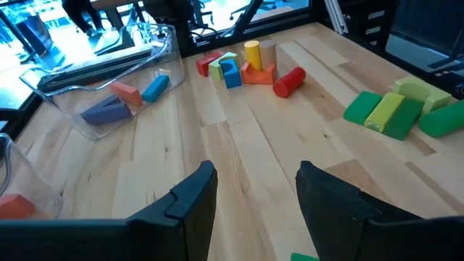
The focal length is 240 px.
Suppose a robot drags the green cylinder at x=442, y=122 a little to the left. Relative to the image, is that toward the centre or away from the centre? Toward the centre
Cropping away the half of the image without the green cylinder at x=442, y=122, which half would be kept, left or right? Right
